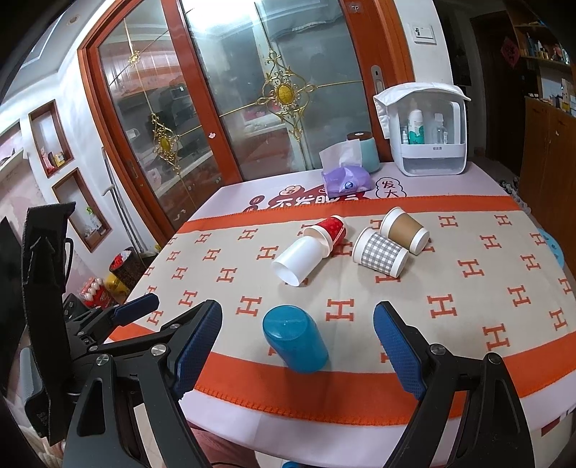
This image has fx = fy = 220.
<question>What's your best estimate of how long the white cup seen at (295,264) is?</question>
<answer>About 10.7 centimetres.</answer>
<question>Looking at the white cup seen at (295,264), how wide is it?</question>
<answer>About 6.4 centimetres.</answer>
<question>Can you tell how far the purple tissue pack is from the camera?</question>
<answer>About 62.2 centimetres.</answer>
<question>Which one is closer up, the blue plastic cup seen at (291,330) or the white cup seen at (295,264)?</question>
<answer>The blue plastic cup.</answer>
